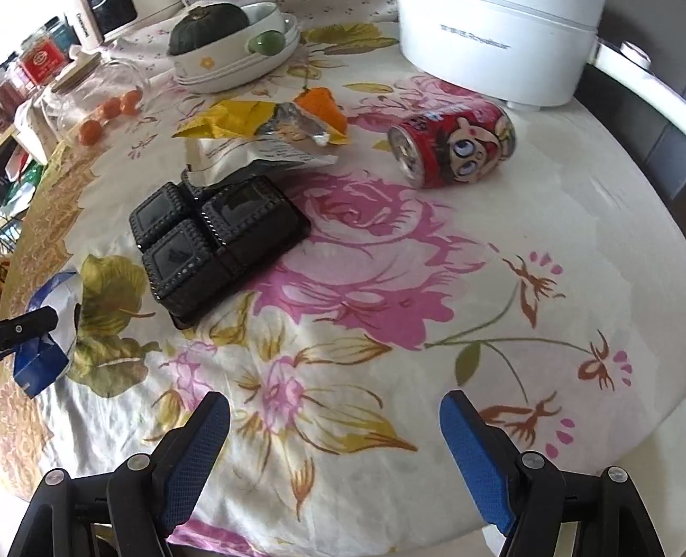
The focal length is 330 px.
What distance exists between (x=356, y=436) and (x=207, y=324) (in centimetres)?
11.8

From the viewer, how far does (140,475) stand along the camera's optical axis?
5.8 centimetres

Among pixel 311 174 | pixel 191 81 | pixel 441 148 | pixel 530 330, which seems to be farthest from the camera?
pixel 191 81

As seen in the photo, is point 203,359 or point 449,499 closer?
point 449,499

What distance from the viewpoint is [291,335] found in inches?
7.37

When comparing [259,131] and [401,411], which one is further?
[259,131]

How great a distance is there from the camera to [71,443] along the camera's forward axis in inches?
6.33

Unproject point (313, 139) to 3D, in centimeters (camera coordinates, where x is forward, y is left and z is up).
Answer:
(23.3, 2.2, 10.7)

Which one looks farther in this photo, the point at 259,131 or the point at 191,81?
the point at 191,81

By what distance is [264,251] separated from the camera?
20.8cm

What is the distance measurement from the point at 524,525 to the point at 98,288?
1.016 ft

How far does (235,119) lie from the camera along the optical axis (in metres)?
0.19

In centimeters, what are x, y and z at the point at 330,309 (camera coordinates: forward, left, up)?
(18.8, 0.7, -1.8)

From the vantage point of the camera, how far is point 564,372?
0.15 metres

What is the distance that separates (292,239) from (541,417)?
189 mm

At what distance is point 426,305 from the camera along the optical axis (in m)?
0.18

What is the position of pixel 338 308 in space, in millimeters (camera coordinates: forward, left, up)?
(188, 2, -17)

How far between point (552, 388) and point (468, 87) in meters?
0.28

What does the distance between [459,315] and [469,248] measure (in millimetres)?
48

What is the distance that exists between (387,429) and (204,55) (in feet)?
1.27

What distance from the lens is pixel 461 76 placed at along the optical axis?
0.856ft

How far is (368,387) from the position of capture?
0.16 metres

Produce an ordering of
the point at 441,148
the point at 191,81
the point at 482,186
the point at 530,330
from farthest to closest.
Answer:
the point at 191,81 → the point at 482,186 → the point at 441,148 → the point at 530,330
